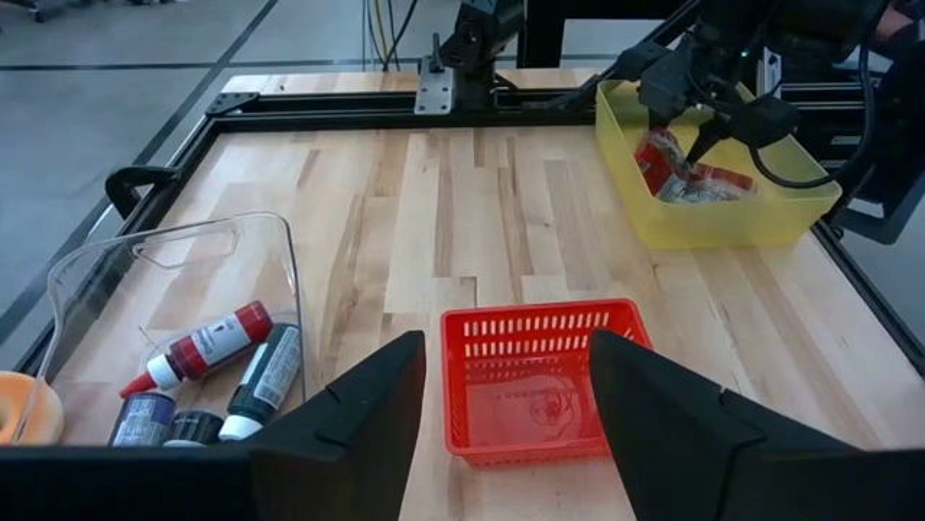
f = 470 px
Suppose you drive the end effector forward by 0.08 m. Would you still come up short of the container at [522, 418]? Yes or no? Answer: yes
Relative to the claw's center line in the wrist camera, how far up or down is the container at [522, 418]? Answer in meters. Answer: down: 0.178 m
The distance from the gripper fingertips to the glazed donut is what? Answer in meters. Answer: 0.405 m
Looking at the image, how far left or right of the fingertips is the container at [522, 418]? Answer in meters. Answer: right: 0.032 m
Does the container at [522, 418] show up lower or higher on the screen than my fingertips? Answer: lower
